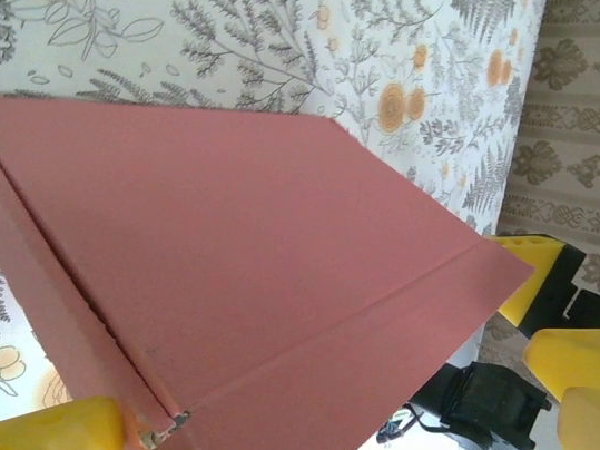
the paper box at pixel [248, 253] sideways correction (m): left: 0.028
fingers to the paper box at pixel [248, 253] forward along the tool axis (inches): 2.3
